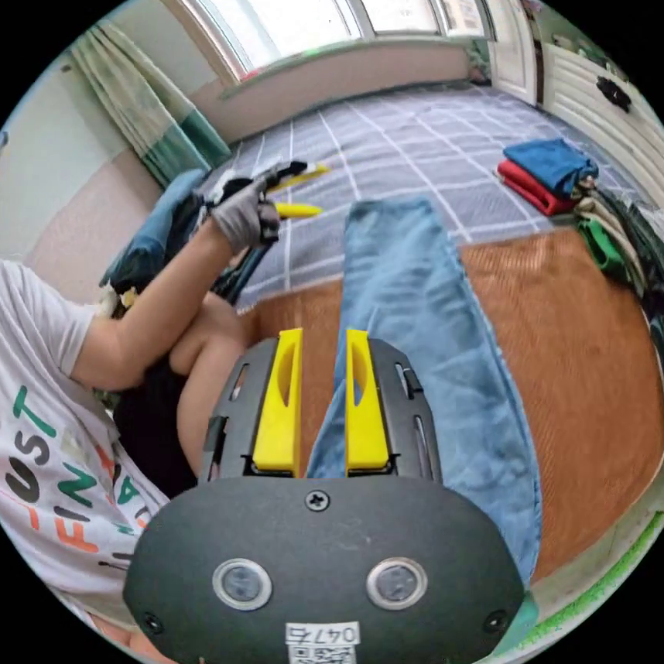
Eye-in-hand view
does the spot at (433, 334) exceed 50 cm in distance from the camera
(Y/N) Answer: N
Is the spot at (415, 215) nearer to the camera than the spot at (233, 334), or the other way round? Answer: spot at (233, 334)
what is distance between the spot at (415, 215) and the spot at (444, 374)
Report lengths in cm. Roughly is fine. Number only. Answer: 32
What's the camera depth reading for the spot at (494, 225) (cm)? Roughly is fine. Number only. Answer: 33
Which is nearer to us in this shot, the spot at (395, 432) or the spot at (444, 374)? Answer: spot at (395, 432)
how far between the spot at (211, 321) and the spot at (395, 432)
Report lengths in cm. Roughly is fine. Number only. Answer: 30
Please report the distance between the lens and the spot at (211, 321). Report lengths in cm. Roughly is fine. Number only. Answer: 29
